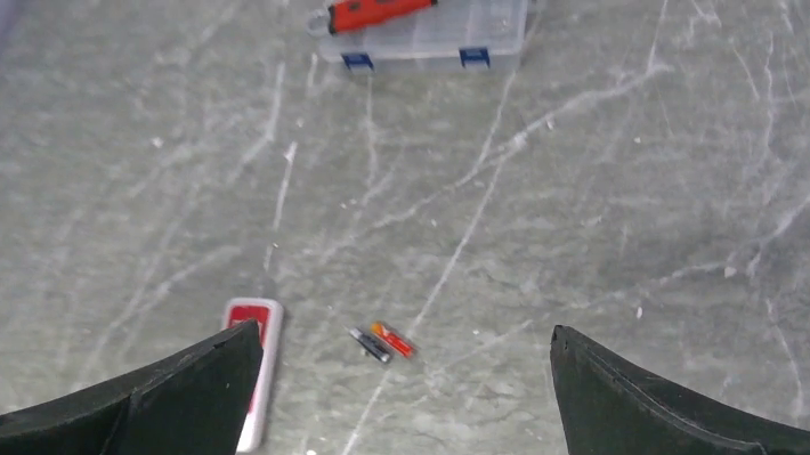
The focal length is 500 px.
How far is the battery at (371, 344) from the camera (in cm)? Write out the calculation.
Physical size ≈ 4.4 cm
Edges: (352, 328), (389, 360)
Apparent size = √((389 - 352)² + (360 - 328)²) = 49 px
Depth = focal length × physical size / apparent size = 500 × 4.4 / 49 = 44.9 cm
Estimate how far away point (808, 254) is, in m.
0.371
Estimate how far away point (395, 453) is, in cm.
39.9
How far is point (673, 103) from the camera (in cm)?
43.2
